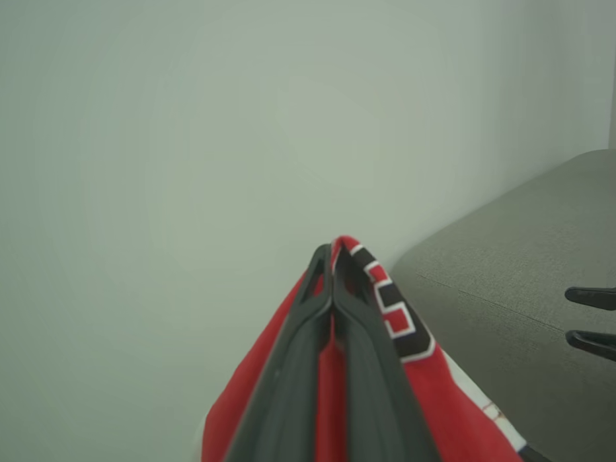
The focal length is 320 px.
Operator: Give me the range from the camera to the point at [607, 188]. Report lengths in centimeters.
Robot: 68.2 cm
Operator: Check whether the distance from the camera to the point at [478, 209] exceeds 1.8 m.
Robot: no
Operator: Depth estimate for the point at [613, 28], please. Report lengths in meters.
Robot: 1.099 m
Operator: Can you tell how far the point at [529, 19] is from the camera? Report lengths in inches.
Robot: 31.3 in
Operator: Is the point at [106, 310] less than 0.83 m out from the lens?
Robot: yes
